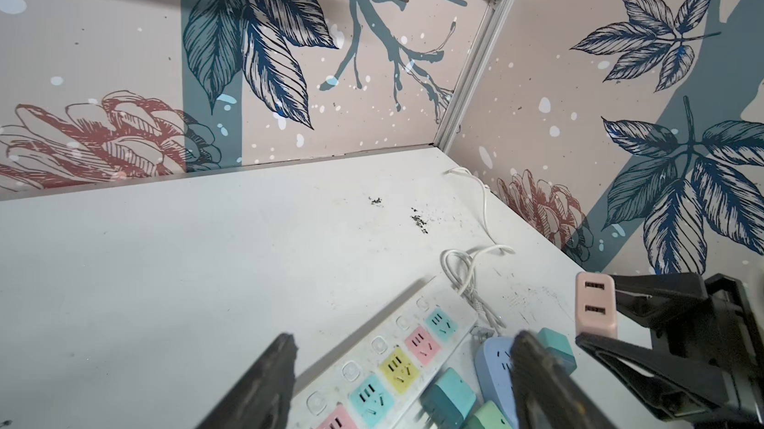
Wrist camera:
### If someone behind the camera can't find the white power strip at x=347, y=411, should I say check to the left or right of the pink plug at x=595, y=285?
left

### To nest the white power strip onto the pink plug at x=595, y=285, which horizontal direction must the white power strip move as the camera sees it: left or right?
right

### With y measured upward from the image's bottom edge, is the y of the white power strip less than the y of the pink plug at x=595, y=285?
yes

